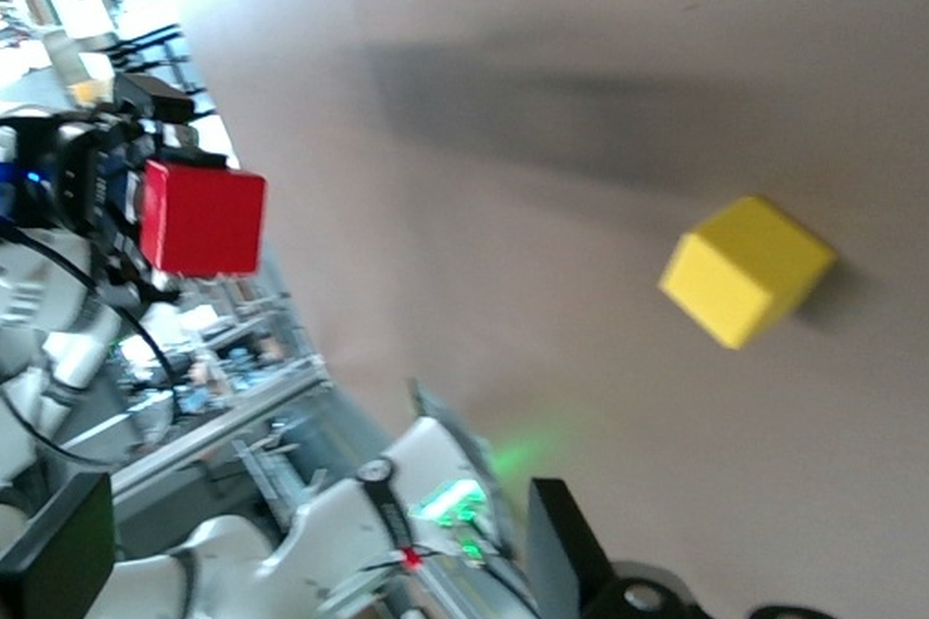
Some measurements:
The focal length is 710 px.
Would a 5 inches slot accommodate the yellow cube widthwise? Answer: yes
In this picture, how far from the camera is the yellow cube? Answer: 13.1 inches
